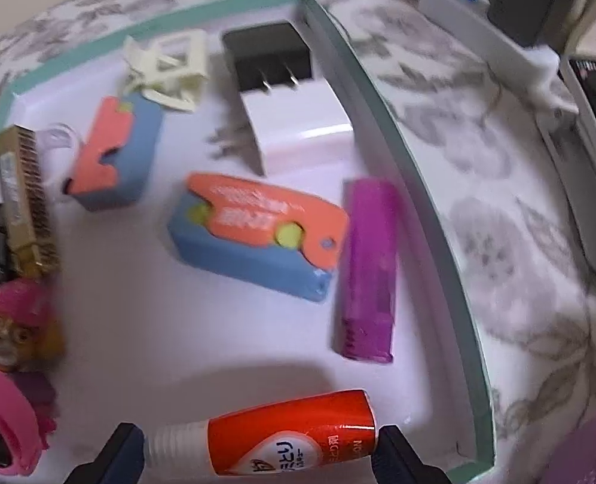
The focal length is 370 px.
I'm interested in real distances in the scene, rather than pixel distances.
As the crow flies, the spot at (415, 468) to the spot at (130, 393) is 4.7 inches.
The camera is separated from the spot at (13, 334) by 4.7 inches.
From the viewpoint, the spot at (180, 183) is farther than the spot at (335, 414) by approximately 3.1 inches.
